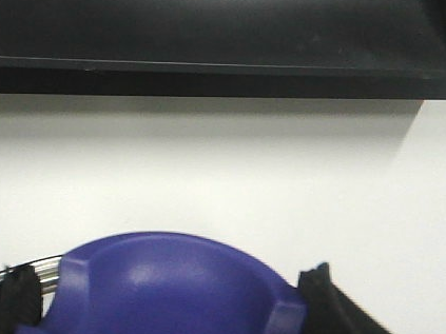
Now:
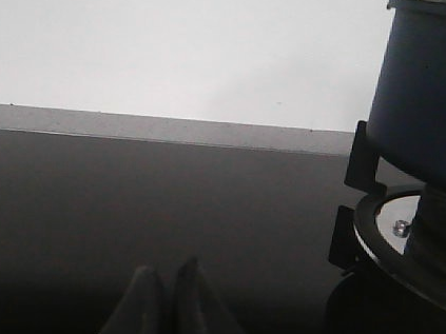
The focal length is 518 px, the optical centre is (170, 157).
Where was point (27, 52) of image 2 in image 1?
out of view
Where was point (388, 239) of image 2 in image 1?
out of view
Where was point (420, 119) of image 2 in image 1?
out of view
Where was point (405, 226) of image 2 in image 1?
out of view
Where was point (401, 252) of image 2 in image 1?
out of view
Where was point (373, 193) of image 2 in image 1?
out of view
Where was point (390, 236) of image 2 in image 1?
out of view
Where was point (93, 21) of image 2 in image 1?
out of view
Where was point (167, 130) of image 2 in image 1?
out of view
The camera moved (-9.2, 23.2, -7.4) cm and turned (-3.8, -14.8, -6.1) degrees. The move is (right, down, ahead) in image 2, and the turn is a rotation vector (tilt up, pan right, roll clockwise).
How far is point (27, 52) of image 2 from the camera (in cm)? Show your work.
Same point in image 1: out of view, so can't triangulate
Depth ~ 53.0 cm
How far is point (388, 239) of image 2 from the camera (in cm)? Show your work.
Same point in image 1: out of view, so can't triangulate
Depth ~ 31.4 cm
